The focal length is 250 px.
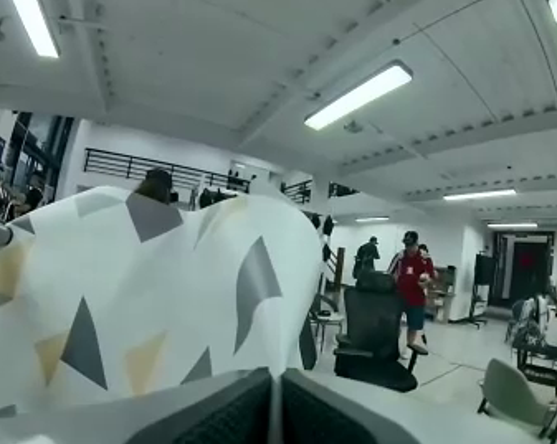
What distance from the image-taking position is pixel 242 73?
2.327 meters

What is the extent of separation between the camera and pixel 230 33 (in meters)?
1.811

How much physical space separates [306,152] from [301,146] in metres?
0.298

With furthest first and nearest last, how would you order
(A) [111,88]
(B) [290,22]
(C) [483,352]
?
(C) [483,352] → (A) [111,88] → (B) [290,22]

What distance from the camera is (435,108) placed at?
2.357 m

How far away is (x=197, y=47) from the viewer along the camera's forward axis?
77.52 inches

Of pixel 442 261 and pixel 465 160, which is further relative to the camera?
pixel 442 261

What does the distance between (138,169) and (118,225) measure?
891.3cm

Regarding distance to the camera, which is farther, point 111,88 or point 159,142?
point 159,142

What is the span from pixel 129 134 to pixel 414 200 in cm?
866.9

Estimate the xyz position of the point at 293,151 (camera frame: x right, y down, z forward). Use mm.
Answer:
(249, -1199, 4147)

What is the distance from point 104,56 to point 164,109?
1129 mm

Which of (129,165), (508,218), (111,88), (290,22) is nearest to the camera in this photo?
(290,22)

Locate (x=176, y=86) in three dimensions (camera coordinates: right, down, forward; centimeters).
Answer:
(-116.0, -157.2, 259.2)

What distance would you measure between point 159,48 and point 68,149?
6.511 metres

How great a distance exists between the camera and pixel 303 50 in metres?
1.934

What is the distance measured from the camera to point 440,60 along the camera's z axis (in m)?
1.713

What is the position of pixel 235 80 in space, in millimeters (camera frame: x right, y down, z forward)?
(-444, -1502, 2449)

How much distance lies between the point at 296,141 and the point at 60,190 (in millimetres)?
6896

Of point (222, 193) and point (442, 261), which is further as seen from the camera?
point (442, 261)

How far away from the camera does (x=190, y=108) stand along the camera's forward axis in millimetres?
3042

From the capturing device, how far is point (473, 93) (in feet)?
6.402

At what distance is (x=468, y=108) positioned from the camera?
2182mm
